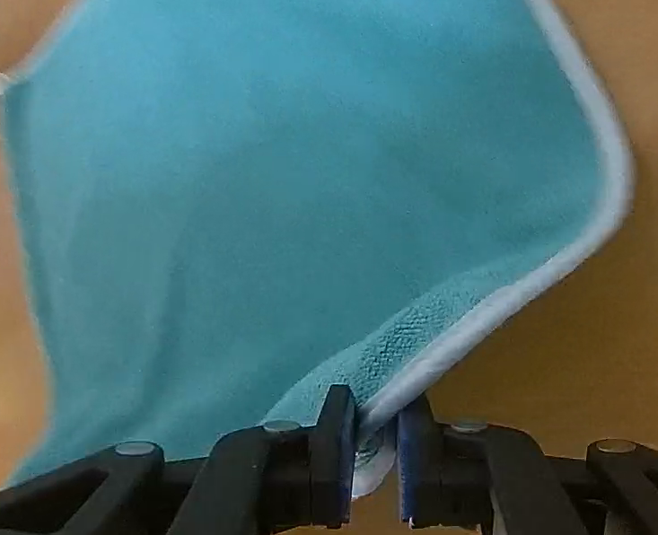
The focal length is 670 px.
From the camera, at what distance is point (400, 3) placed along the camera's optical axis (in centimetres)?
20.8

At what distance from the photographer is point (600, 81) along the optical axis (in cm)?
17.2

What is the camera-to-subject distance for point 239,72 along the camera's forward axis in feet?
0.839

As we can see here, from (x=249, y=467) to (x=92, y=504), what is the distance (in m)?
0.022

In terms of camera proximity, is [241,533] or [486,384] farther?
[486,384]

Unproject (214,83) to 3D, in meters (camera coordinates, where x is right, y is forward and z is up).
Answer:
(-0.048, 0.265, 0.075)

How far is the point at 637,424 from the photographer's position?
6.72 inches

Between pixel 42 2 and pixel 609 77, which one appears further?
pixel 42 2

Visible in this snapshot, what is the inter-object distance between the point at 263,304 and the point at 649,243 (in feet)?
0.456

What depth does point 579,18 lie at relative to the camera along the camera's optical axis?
0.175 metres

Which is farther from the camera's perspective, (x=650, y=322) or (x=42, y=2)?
(x=42, y=2)

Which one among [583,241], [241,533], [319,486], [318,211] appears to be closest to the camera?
[241,533]

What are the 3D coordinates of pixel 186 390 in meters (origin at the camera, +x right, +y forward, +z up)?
(-0.061, 0.275, -0.052)

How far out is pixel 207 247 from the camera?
0.881 ft

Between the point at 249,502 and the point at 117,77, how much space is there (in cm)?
28.7

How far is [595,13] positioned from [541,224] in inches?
2.54

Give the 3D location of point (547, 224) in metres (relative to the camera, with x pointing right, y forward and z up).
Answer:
(0.060, 0.178, 0.012)

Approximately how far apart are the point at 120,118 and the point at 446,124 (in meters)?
0.183

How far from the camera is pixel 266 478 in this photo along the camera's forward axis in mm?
90

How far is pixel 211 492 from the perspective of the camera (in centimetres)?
7.9

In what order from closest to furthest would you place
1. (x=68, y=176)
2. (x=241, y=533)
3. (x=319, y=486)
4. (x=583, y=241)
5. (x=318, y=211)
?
1. (x=241, y=533)
2. (x=319, y=486)
3. (x=583, y=241)
4. (x=318, y=211)
5. (x=68, y=176)

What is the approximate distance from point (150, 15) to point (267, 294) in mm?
155

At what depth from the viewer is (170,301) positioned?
0.284 metres
